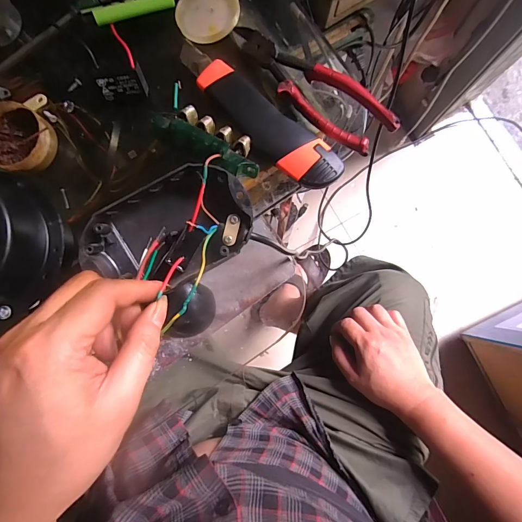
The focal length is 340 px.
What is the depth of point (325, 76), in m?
0.273
